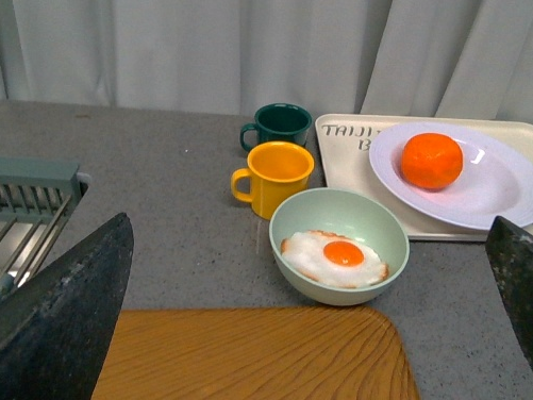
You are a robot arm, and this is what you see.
(1) Suppose the lens faces south horizontally: is the orange at column 430, row 159 more to the east or west of the image centre?
(A) west (B) east
Solution: (A) west
(2) A person stands in front of the camera, facing it. Which of their hands, right or left, is nearer to the orange at column 430, row 159?
(A) right (B) left
Solution: (B) left
